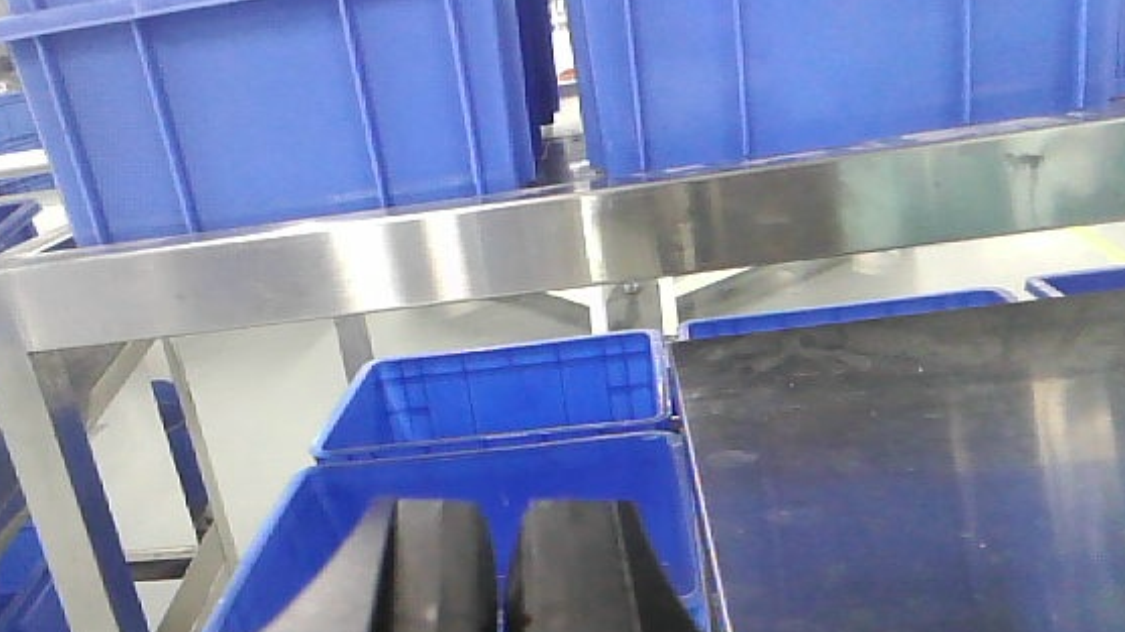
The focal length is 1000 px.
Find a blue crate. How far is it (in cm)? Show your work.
Location: (746, 29)
Opposite edges: (573, 44), (1119, 5)
Size in pixels = √((1119 − 573)² + (44 − 5)²) = 547 px
Physical size ≈ 32.5 cm
Depth = focal length × physical size ÷ size in pixels = 1000 × 32.5 ÷ 547 = 59.4 cm
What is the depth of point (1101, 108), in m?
0.614
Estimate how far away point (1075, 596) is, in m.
0.349
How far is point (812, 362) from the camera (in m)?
0.565
